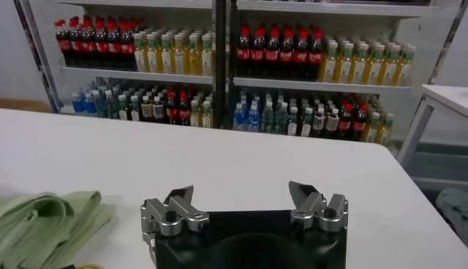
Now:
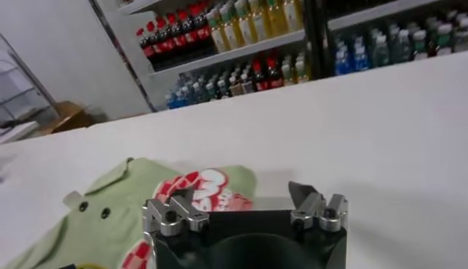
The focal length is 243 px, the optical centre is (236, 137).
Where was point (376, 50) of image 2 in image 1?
[265, 110]
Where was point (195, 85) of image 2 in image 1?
[108, 93]
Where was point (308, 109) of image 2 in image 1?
[164, 147]
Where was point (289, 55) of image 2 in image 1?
[201, 93]
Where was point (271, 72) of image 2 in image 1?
[182, 102]
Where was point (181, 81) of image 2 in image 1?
[95, 83]
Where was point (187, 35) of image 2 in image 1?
[110, 45]
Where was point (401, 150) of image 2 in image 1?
[196, 189]
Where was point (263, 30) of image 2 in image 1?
[182, 66]
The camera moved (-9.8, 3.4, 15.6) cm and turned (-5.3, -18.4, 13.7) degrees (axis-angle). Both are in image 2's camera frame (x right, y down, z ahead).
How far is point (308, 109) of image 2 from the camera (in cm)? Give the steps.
Same point in image 1: (164, 147)
Lens distortion: small
Corrected for the turn = (164, 147) rotated by (5.3, 18.4, -13.7) degrees = (245, 132)
Shift in x = 245 - 308 = -63 px
Pixels from centre = 245 - 236 = 9 px
Depth = (focal length * move right - pixels from centre * move ahead) / shift = (243 * (-9.8) - 9 * 15.6) / (-63) = (-2381.4 - 140.4) / (-63) = -2521.8 / (-63) = 40.0 cm
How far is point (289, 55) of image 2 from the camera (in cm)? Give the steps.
Same point in image 1: (201, 93)
Lens distortion: small
Corrected for the turn = (201, 93) rotated by (5.3, 18.4, -13.7) degrees = (267, 70)
Shift in x = 267 - 289 = -22 px
Pixels from centre = 267 - 236 = 31 px
Depth = (focal length * move right - pixels from centre * move ahead) / shift = (243 * (-9.8) - 31 * 15.6) / (-22) = (-2381.4 - 483.6) / (-22) = -2865 / (-22) = 130.2 cm
